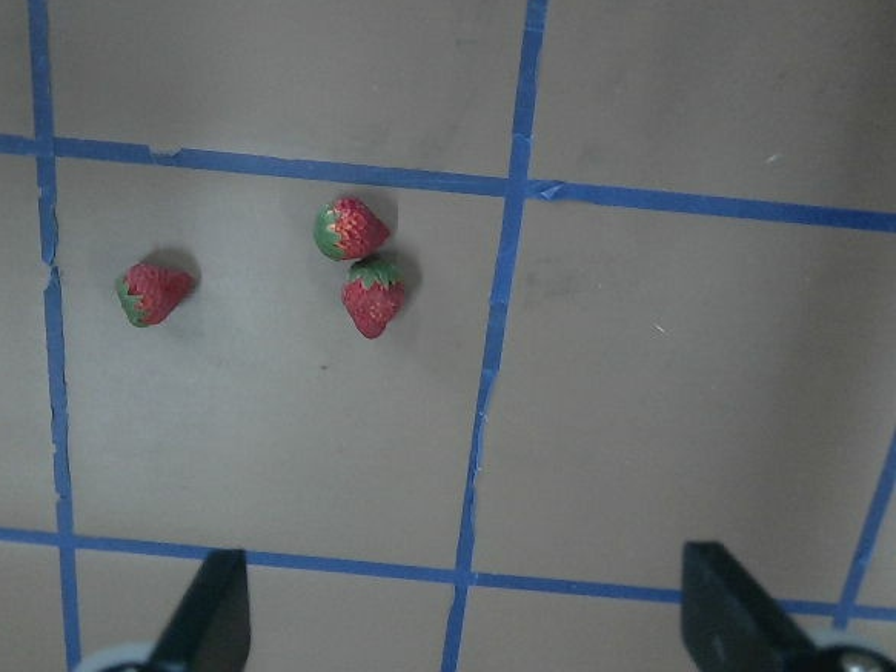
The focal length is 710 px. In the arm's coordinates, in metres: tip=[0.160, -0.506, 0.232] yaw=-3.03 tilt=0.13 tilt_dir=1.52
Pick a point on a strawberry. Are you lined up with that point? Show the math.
Strawberry: at (375, 288)
Spot straight below the gripper: (441, 312)
Error right in the picture ≈ -0.033 m
Error up in the picture ≈ 0.021 m
Picture right, in the arm's axes = (cos(yaw), sin(yaw)) = (cos(-3.03), sin(-3.03)) = (-0.994, -0.111)
Picture up, in the arm's axes = (-sin(yaw), cos(yaw)) = (0.111, -0.994)
Move = error right × picture right + error up × picture up = -0.033 × (-0.994, -0.111) + 0.021 × (0.111, -0.994) = (0.035, -0.017) m
Goal = tip + move = (0.160, -0.506) + (0.035, -0.017) = (0.195, -0.523) m
Length of the move = √(0.035² + (-0.017)²) = 0.039 m
Lined up (within 0.02 m)? 0.039 ≥ 0.02, so no
